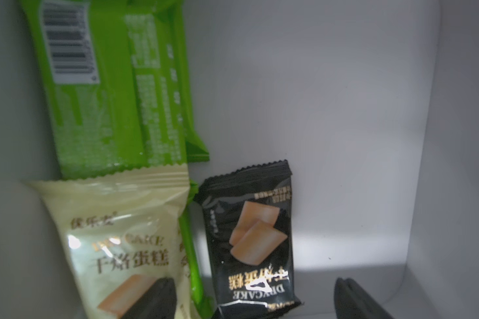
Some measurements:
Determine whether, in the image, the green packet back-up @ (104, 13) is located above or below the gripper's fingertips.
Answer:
Above
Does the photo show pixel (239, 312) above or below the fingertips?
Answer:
Below
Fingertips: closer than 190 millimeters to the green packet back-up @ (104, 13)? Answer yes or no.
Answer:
Yes
